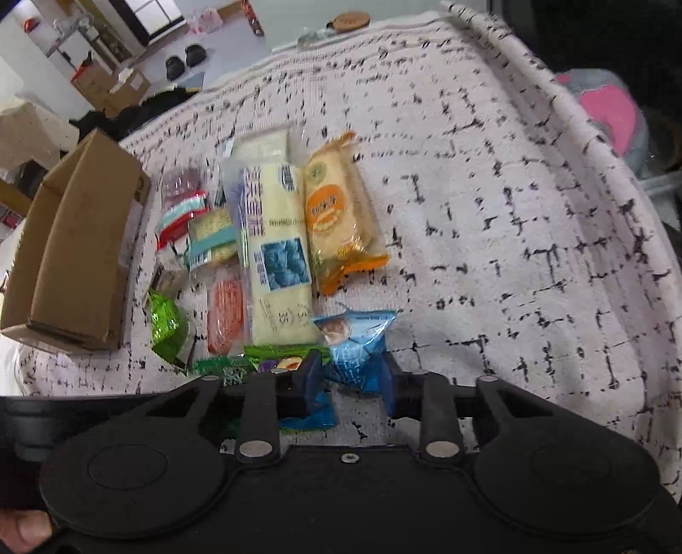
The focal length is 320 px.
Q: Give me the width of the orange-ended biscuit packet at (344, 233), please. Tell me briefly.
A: 1.6 inches, roughly.
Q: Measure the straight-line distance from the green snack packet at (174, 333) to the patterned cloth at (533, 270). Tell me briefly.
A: Approximately 9.1 inches.
